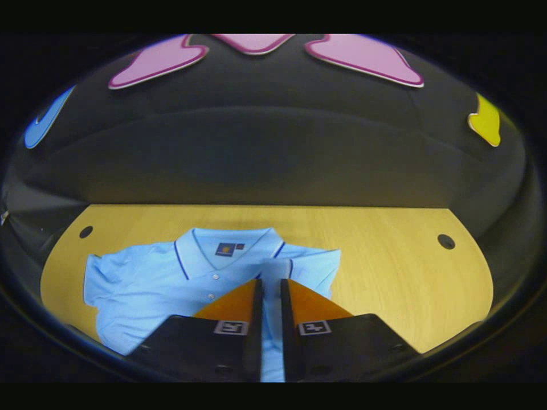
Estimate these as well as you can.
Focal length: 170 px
depth to pixel <305, 125> (cm): 20.1
farther from lens, pixel <301, 324> or pixel <370, 178>: pixel <370, 178>
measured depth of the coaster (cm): no coaster visible
Distance (pixel <186, 269>, the collar at pixel <224, 245>) (cm): 8.5
